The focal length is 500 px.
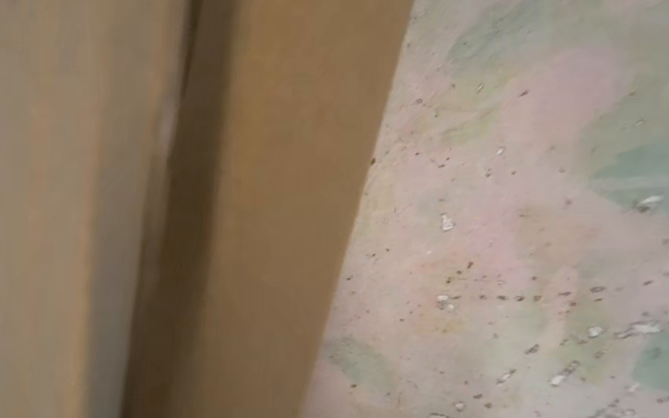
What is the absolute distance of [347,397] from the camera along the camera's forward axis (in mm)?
239

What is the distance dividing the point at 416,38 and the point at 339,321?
4.94 inches

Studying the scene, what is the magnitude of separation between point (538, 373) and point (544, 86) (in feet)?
0.340

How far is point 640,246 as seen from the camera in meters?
0.213

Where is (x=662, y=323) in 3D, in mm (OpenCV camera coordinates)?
(104, 39, 205)

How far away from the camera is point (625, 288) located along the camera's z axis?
211 millimetres

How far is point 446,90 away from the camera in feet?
0.838

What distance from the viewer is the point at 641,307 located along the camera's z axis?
20.9cm

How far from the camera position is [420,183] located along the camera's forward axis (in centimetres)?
25.0

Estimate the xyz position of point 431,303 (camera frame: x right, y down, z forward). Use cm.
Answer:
(3.9, 4.0, 23.5)

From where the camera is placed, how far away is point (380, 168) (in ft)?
0.851

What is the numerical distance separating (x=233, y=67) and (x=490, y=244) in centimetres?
19.3

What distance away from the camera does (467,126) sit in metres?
0.248

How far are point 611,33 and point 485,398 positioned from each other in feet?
0.436

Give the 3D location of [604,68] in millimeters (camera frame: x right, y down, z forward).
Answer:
(91, -44, 234)

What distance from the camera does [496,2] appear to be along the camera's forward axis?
0.256 m
